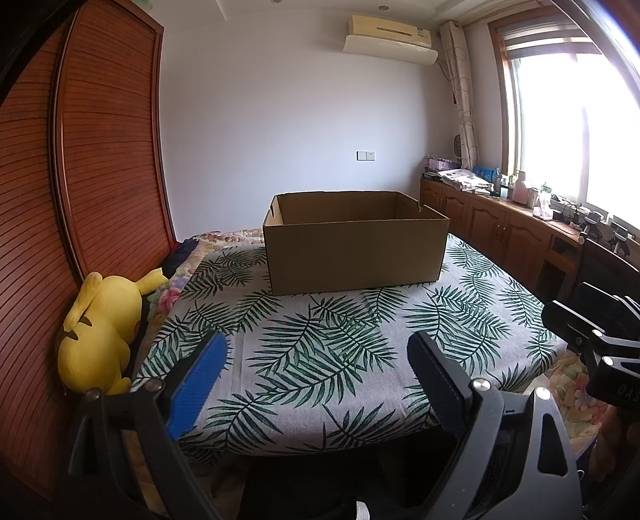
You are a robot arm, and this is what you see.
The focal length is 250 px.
**Question:** From the camera's point of view, which is nearer: the leaf-print table located at x=320, y=360 or the surface at x=290, y=315?
a: the leaf-print table located at x=320, y=360
b: the surface at x=290, y=315
**Answer:** a

**Question:** Which sits further from the lens, the cardboard box located at x=355, y=251 or the surface at x=455, y=77?
a: the surface at x=455, y=77
b: the cardboard box located at x=355, y=251
**Answer:** a

**Question:** i need the depth for the surface at x=223, y=237
a: 1994 mm
b: 1360 mm
**Answer:** b

